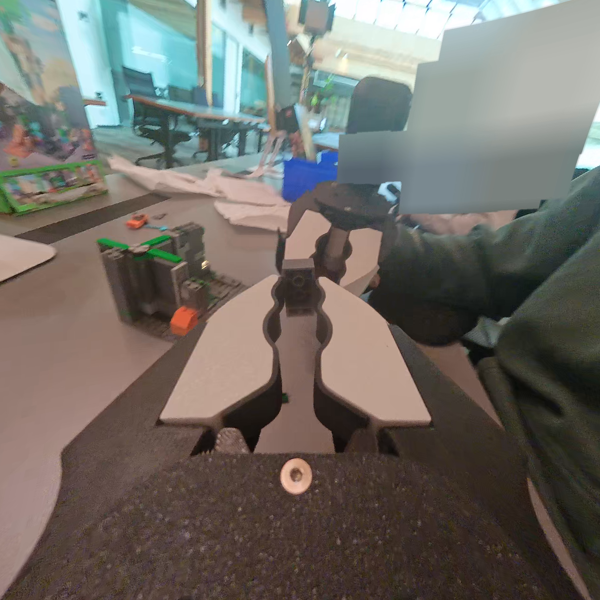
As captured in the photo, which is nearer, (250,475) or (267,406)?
(250,475)

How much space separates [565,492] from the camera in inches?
7.68

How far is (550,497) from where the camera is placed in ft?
0.653

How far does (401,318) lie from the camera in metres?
0.344

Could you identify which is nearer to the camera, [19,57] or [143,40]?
[19,57]

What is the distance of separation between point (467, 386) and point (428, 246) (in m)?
0.187

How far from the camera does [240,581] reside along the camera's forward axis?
0.124ft

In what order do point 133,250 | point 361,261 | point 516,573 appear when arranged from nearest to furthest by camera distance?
point 516,573, point 361,261, point 133,250

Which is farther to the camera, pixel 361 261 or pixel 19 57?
pixel 19 57

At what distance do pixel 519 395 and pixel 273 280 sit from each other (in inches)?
11.61

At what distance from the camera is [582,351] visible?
225 mm

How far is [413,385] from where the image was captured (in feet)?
0.236

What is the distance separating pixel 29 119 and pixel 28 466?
48.2 centimetres

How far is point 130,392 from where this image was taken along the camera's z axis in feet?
0.223

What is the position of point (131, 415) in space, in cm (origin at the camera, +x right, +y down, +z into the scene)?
(-4.1, 2.8, 6.3)

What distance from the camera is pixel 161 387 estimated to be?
0.070 meters

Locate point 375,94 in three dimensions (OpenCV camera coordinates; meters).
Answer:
(0.053, -0.144, 0.179)

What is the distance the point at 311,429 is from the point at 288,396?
34mm

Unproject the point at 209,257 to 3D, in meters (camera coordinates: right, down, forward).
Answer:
(-0.140, -0.065, 0.397)

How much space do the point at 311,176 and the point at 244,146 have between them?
4.743 metres

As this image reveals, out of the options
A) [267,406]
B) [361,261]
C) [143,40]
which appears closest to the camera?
[267,406]

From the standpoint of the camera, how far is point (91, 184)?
489 mm

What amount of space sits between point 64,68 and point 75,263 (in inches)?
13.67
